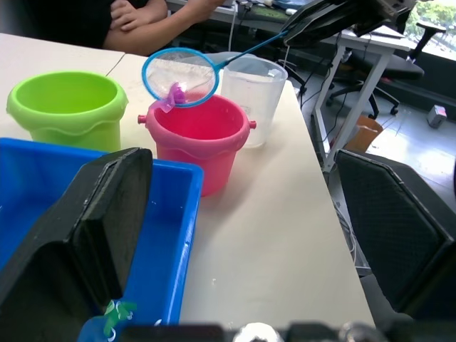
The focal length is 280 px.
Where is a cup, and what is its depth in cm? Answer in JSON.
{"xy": [254, 80], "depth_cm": 35.9}
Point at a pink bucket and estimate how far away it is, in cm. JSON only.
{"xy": [212, 121], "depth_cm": 34.9}
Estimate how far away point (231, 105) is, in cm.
32.6
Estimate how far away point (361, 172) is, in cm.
8.2
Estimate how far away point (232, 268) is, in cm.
26.8
